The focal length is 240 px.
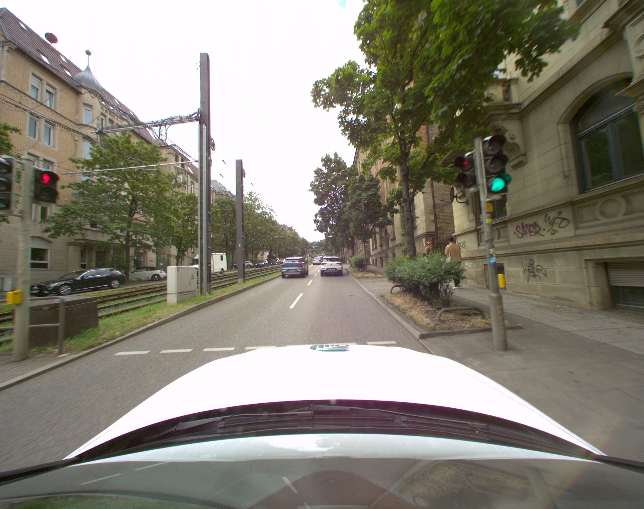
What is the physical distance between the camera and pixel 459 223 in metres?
9.74

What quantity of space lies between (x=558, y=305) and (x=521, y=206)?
271cm

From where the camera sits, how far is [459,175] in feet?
12.9

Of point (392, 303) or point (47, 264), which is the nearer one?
point (392, 303)

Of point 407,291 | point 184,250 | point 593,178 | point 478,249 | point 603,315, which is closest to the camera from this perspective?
point 603,315

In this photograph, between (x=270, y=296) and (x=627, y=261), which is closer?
(x=627, y=261)

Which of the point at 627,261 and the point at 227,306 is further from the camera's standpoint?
the point at 227,306

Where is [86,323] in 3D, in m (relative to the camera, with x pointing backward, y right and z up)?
(-4.62, -4.61, -1.33)

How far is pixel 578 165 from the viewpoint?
17.4 ft

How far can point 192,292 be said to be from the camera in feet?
27.8

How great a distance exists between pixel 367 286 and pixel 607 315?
774 centimetres

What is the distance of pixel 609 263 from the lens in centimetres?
484

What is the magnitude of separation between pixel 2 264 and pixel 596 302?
31.0 meters

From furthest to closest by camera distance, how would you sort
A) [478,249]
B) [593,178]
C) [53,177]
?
[478,249]
[593,178]
[53,177]

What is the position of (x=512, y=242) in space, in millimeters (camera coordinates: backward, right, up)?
(-6984, 5396, 305)

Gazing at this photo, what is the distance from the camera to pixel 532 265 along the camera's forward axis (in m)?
6.26

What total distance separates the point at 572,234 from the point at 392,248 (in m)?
14.4

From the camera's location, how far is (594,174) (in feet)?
17.1

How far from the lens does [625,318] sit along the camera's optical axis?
4.20 meters

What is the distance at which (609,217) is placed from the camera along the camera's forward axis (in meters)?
4.59

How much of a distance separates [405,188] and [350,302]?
3921 mm

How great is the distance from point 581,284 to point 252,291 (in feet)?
35.4

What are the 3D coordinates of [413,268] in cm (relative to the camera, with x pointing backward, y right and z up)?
(-540, 194, -34)
